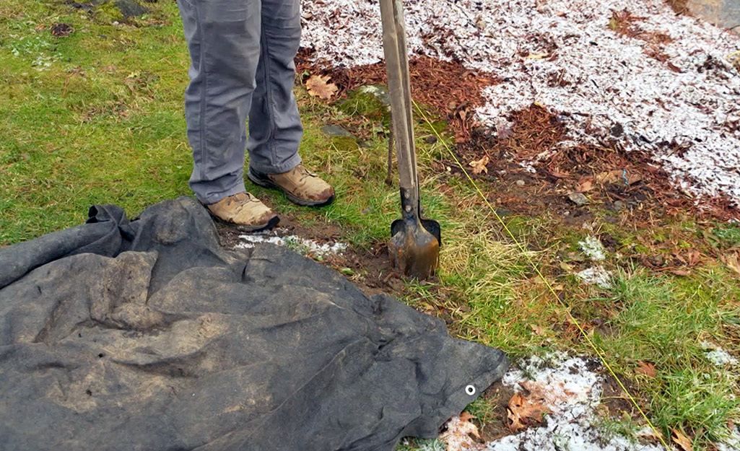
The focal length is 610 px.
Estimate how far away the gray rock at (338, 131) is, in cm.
419.1
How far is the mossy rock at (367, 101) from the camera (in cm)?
439.8
